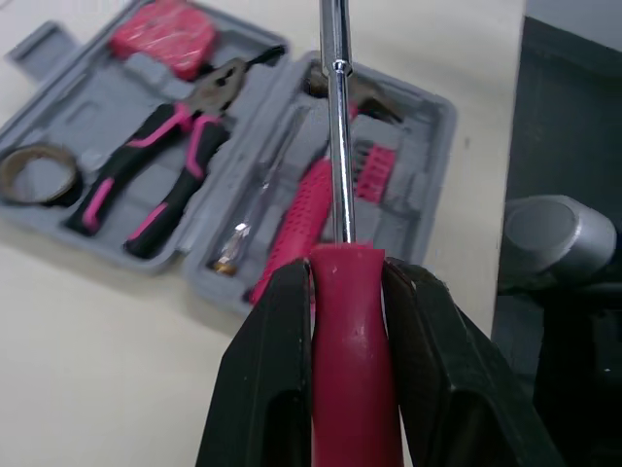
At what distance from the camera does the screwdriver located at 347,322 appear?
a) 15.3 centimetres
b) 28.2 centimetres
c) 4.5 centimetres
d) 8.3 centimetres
d)

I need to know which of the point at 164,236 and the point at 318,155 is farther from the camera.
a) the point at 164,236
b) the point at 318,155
b)

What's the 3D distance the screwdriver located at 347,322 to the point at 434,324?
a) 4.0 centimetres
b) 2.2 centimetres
b)

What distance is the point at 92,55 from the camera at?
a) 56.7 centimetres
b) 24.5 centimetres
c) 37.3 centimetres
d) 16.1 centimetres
b)

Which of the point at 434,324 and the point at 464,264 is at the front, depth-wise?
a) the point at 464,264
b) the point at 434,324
b)

